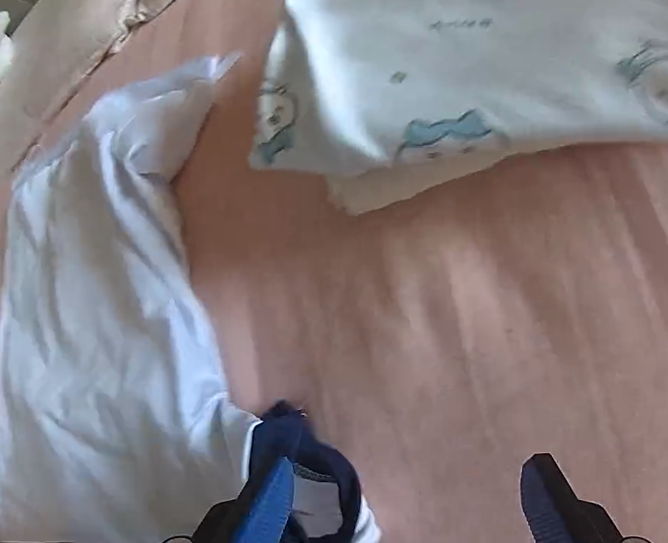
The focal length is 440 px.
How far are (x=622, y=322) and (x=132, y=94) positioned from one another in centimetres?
42.1

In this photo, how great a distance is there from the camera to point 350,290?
211 mm

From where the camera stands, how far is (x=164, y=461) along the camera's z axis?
229mm

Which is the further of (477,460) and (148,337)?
(148,337)

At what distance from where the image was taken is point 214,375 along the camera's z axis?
0.758 feet

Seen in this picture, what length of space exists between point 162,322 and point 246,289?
0.200 ft

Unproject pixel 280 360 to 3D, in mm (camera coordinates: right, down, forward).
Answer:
(-27, 44, 219)

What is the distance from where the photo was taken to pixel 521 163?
0.649 ft

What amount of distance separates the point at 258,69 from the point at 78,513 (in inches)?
13.62

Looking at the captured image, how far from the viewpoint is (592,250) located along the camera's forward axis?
0.173 meters

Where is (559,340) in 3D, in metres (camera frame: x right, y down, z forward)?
(0.096, 0.028, 0.169)

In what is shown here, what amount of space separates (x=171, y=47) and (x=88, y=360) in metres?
0.281

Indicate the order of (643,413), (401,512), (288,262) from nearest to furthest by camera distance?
(643,413) → (401,512) → (288,262)

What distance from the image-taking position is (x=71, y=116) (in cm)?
42.5

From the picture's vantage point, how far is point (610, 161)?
0.587 feet

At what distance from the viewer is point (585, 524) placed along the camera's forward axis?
0.064 meters

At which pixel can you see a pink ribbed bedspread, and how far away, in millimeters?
[591, 314], 166 millimeters

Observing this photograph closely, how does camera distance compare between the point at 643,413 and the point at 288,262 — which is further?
the point at 288,262
